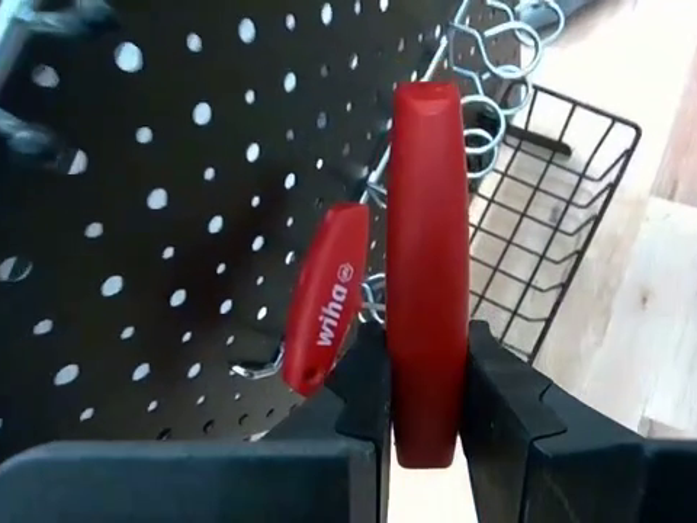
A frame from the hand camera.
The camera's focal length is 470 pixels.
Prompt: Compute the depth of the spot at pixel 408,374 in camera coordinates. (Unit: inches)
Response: Roughly 3.2 in

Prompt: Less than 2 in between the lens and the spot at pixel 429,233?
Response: No

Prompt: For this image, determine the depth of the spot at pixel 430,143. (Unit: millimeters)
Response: Roughly 77 mm

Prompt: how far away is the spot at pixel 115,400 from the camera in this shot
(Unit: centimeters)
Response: Roughly 14.5 cm

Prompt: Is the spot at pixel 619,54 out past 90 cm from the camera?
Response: No

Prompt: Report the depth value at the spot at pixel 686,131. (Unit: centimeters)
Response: Roughly 38.6 cm

